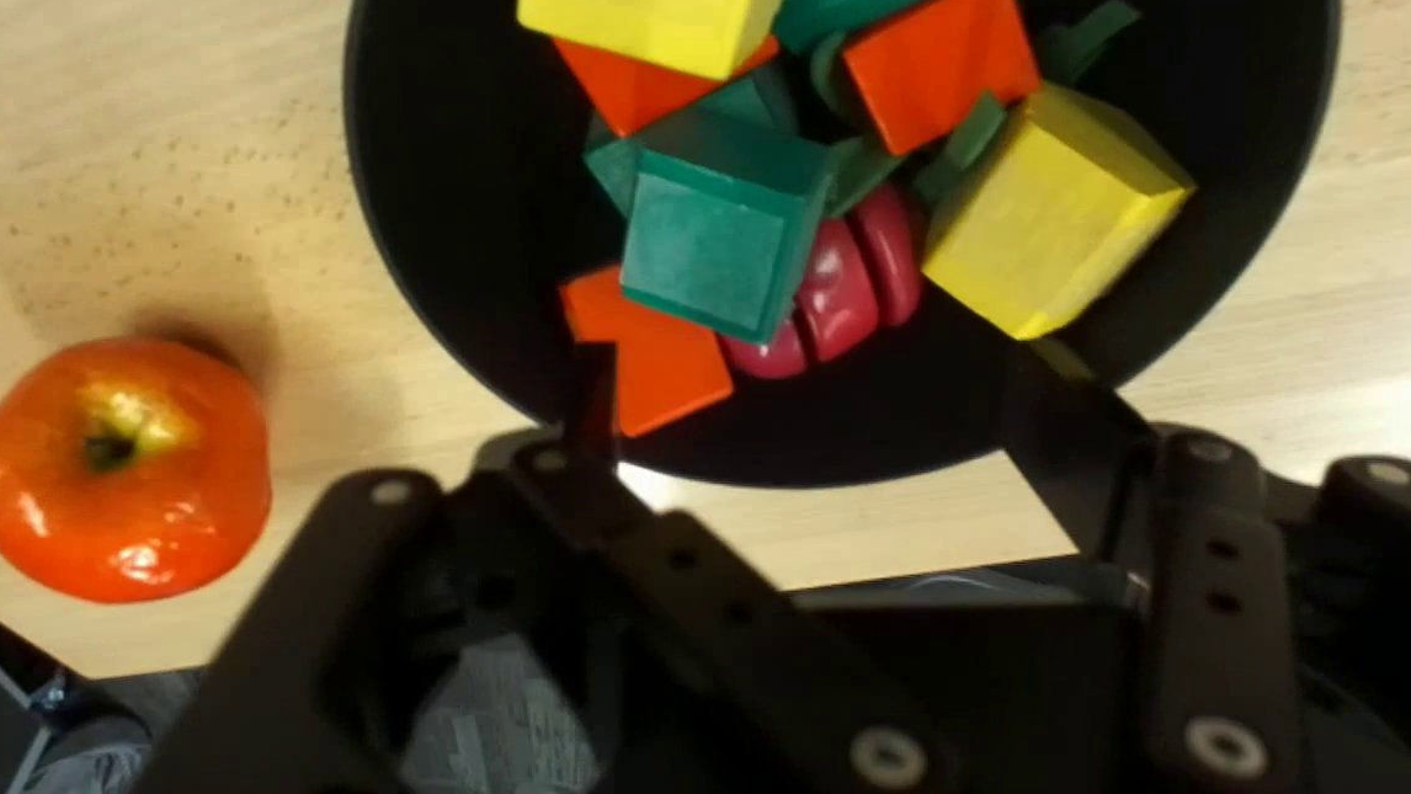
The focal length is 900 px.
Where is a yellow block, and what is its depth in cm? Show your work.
Location: (1049, 220)
Edge pixels: (972, 311), (1131, 120)
Size in pixels = √((1131 − 972)² + (311 − 120)²) = 249 px
Real size ≈ 4.8 cm
Distance from the camera = focal length × real size ÷ size in pixels = 900 × 4.8 ÷ 249 = 17.3 cm
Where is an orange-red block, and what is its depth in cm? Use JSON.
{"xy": [674, 376], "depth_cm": 19.7}
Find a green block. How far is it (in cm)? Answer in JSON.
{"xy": [704, 246], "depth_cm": 16.6}
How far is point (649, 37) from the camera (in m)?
0.136
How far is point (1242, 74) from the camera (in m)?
0.157
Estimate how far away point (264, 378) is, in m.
0.296
